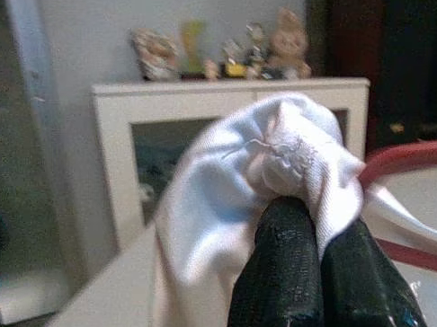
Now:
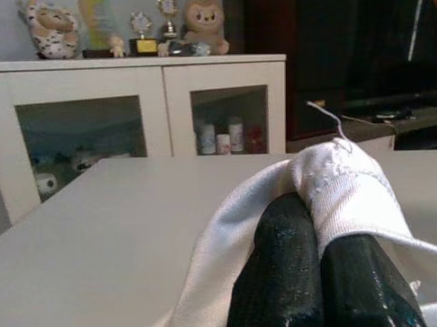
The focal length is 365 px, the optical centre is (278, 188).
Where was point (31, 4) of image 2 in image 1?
[140, 33]
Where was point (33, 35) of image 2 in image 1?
[140, 59]
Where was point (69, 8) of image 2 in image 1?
[171, 36]
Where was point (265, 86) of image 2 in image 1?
[347, 110]
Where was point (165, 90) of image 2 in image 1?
hidden
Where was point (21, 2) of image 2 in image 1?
[132, 31]
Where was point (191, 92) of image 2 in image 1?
hidden
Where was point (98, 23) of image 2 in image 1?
[195, 49]
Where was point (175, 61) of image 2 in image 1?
[262, 84]
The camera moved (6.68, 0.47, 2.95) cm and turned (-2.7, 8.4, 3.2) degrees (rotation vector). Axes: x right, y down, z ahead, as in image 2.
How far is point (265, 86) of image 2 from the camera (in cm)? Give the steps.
Match in image 1: (347, 110)
Lens distortion: small
Without the rotation = (347, 110) rotated by (2.7, -8.4, -3.2) degrees = (288, 91)
Parallax in x = 288 - 265 = 23 px
Pixels from centre = 288 - 278 = 10 px
Depth = (focal length × move right - pixels from centre × move ahead) / parallax = (365 × 6.68 - 10 × 2.95) / 23 = (2438.2 - 29.5) / 23 = 2408.7 / 23 = 104.7 cm
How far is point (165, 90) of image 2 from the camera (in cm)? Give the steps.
Match in image 1: hidden, so can't triangulate
Depth by eye ≈ 87.9 cm
